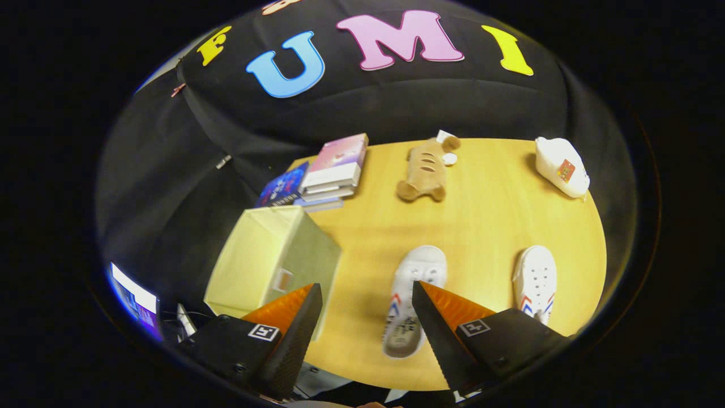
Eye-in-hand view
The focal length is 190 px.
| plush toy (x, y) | (425, 170) |
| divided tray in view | No |
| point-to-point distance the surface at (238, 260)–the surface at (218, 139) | 92 cm |
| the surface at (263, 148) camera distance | 89 cm |
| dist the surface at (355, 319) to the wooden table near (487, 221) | 35 cm |
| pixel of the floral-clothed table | No floral-clothed table in view |
